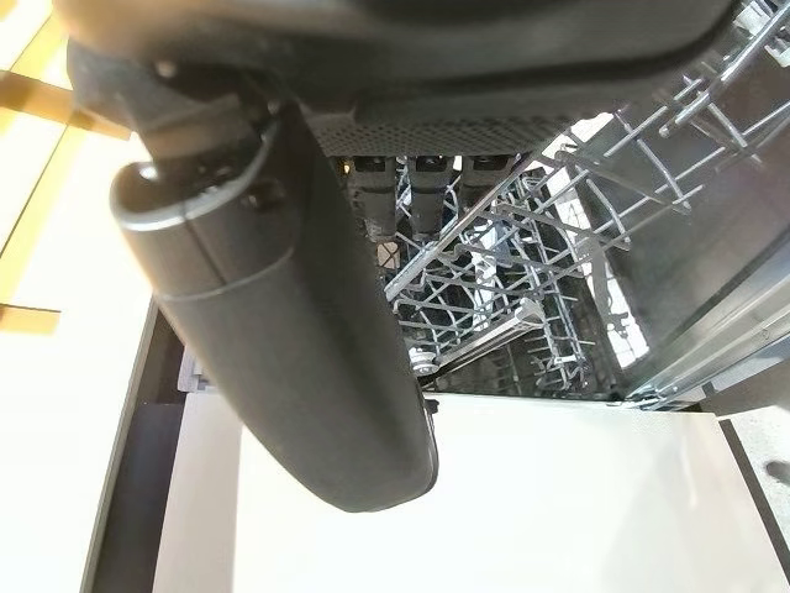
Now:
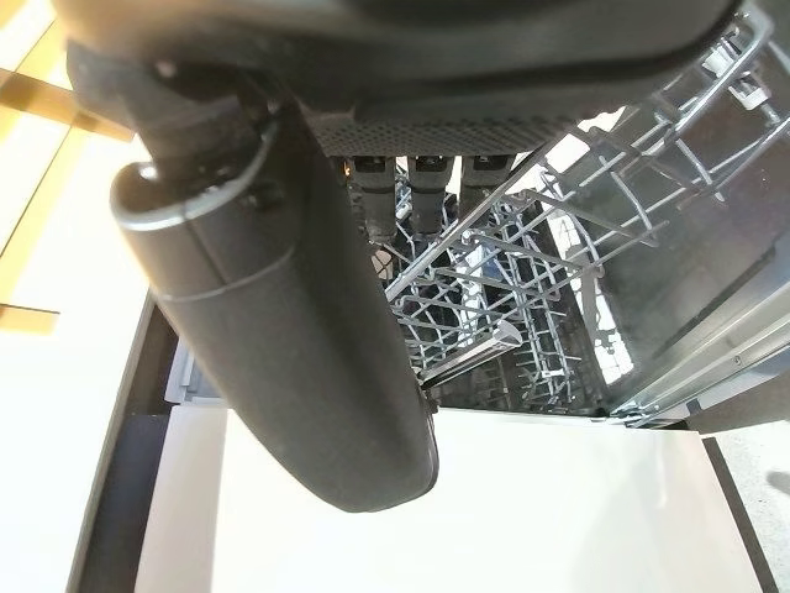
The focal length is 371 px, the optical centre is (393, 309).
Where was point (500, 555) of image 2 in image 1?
[523, 541]
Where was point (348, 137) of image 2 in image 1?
on the gripper
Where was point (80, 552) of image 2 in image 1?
[96, 547]
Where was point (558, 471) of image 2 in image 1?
[577, 456]
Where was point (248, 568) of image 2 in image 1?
[270, 560]
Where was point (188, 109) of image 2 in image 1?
on the gripper
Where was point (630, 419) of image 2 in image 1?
[645, 402]
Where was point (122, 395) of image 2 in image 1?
[134, 384]
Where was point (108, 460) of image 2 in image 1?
[121, 450]
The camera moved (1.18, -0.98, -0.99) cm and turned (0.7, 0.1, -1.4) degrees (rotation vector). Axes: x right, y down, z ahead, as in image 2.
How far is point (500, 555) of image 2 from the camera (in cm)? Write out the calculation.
Match in image 1: (523, 541)
Lens distortion: small
With the camera's turn undone = (523, 541) rotated by (-0.7, -0.1, 1.4) degrees = (517, 550)
Shift in x = 517 - 500 = 17 px
Pixels from centre = 517 - 393 = 124 px
Depth = (focal length * move right - pixels from centre * move ahead) / shift = (371 * 1.18 - 124 * (-0.99)) / 17 = (437.78 - (-122.76)) / 17 = 560.54 / 17 = 33.0 cm
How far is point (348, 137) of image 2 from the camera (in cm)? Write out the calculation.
Match in image 1: it moves with the camera, so can't triangulate
Depth by eye ≈ 6.5 cm
